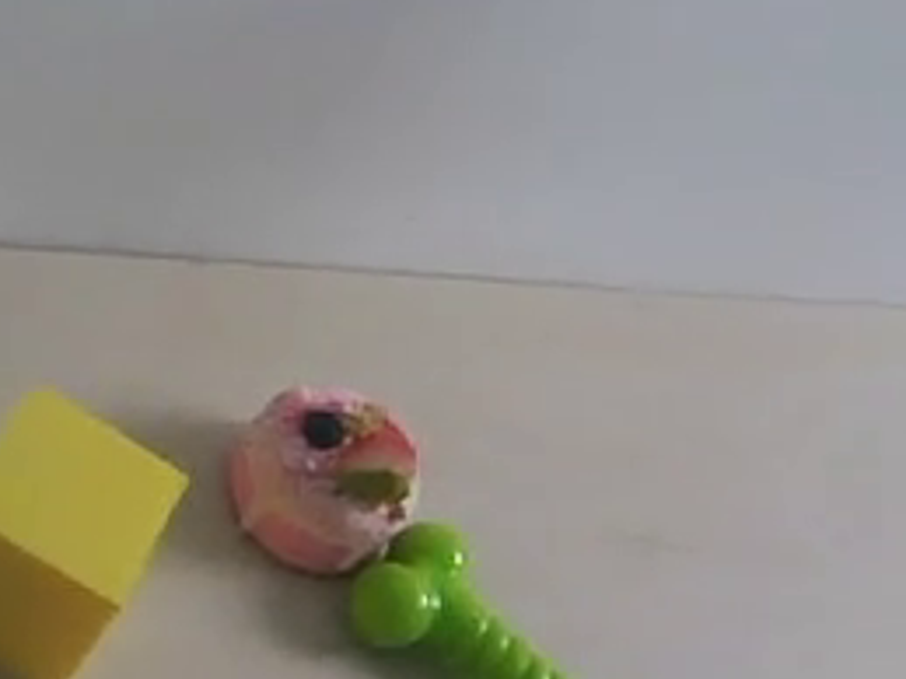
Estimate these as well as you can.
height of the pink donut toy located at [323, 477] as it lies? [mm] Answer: 52 mm
